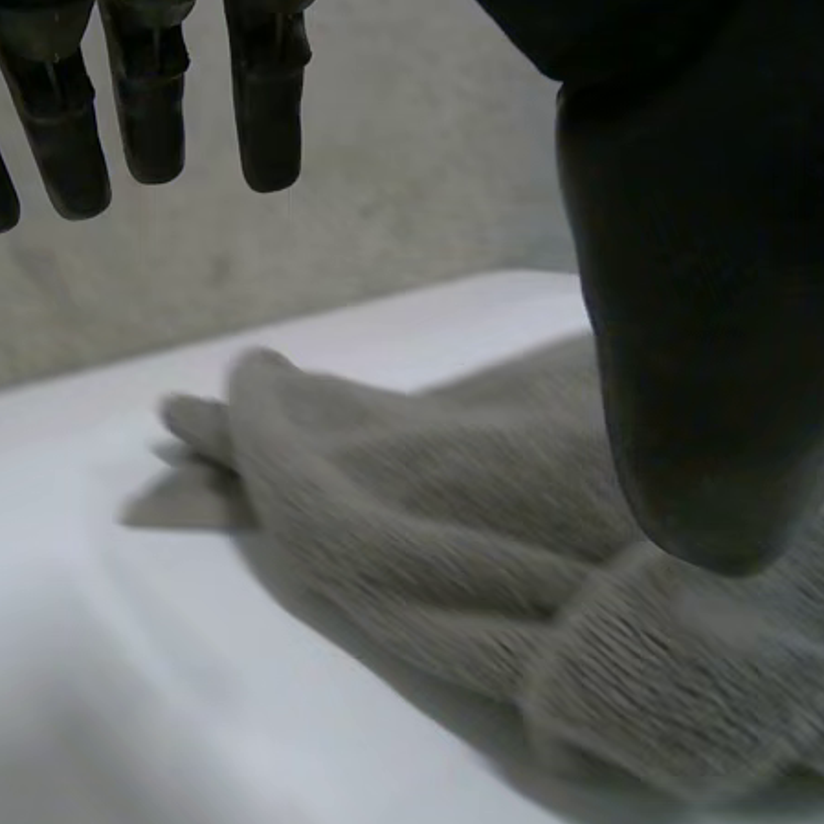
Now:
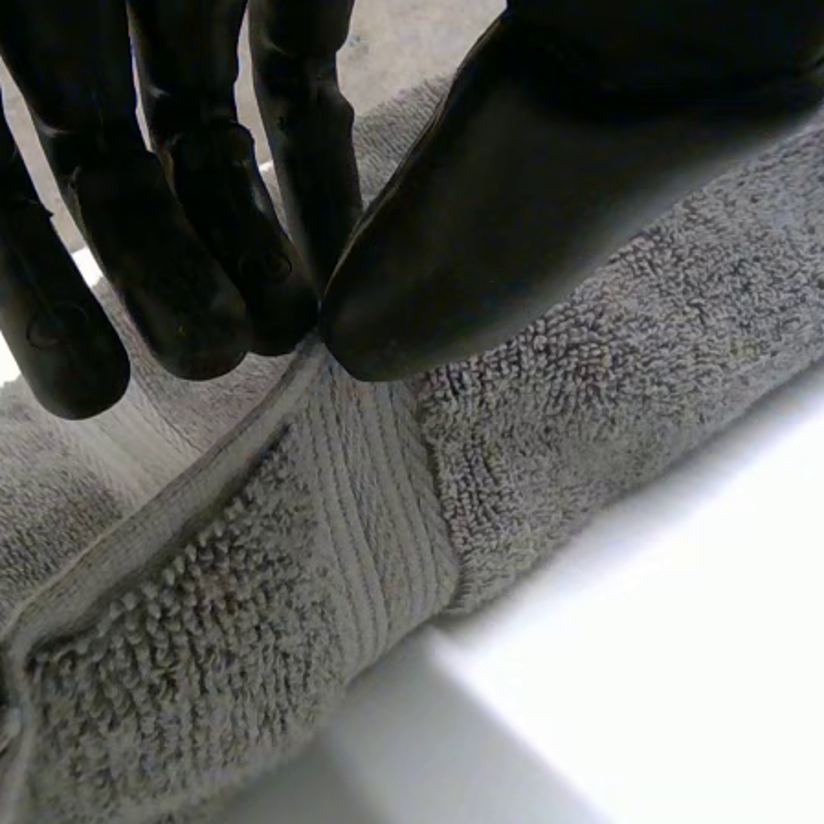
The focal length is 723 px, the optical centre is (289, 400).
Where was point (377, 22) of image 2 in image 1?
[243, 250]
